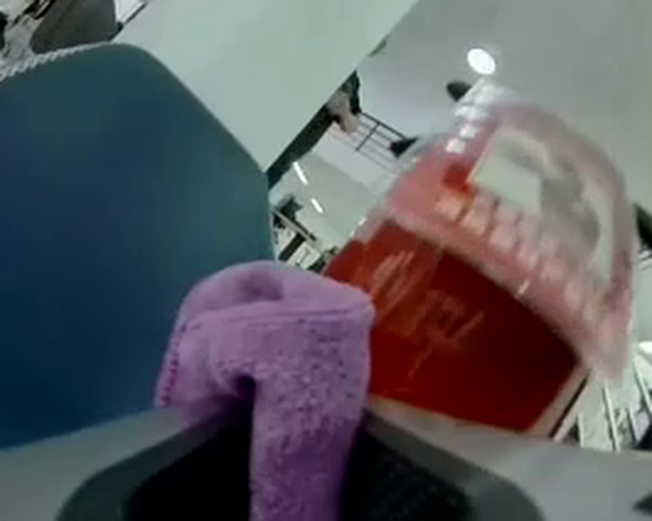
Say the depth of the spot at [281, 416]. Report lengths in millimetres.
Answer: around 86 mm
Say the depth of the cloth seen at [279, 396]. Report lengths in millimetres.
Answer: around 85 mm
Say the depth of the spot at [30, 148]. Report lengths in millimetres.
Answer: around 227 mm
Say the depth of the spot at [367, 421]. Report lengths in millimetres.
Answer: around 93 mm
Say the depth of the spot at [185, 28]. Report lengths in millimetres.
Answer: around 414 mm
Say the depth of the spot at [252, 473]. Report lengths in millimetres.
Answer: around 90 mm
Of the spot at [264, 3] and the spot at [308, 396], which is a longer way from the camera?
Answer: the spot at [264, 3]
